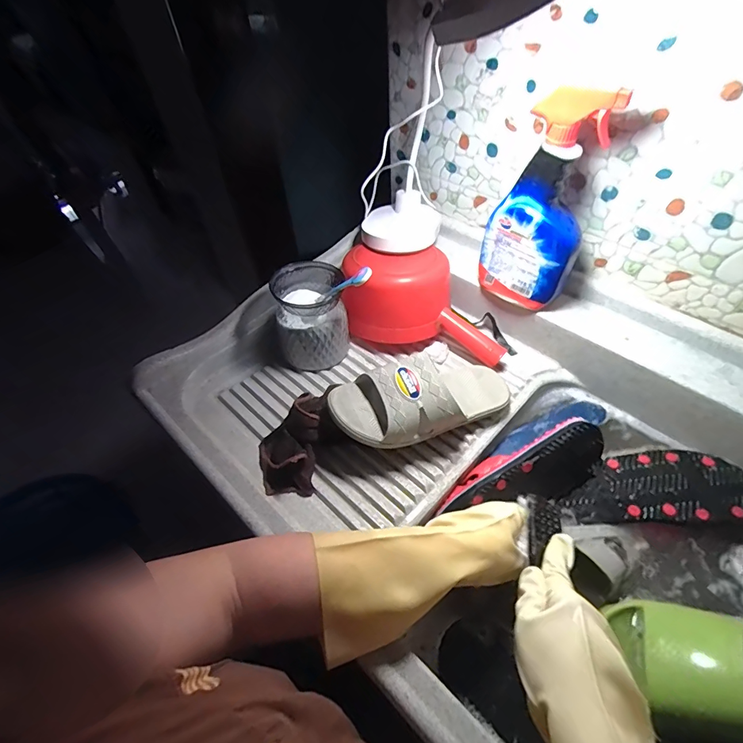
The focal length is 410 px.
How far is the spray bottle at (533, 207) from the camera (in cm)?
53.7
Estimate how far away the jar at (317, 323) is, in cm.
61.0
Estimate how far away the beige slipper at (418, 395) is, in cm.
51.5
